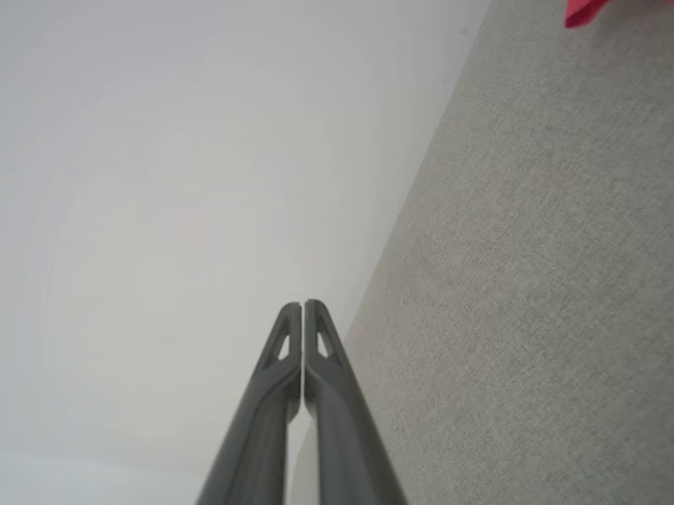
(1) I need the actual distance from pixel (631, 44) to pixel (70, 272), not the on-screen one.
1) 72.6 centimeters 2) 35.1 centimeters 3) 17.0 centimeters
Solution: 1)
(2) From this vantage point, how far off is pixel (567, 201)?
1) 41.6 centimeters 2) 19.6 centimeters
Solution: 2)
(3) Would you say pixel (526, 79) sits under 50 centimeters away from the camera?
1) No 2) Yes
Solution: 2)
